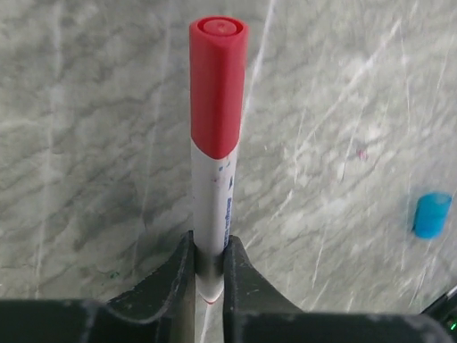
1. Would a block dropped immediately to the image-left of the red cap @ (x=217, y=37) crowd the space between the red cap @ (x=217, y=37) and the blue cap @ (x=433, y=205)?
No.
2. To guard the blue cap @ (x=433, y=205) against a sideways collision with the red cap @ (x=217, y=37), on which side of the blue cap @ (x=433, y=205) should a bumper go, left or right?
Left.
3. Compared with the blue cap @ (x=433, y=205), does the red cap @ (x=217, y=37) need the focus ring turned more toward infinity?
No.
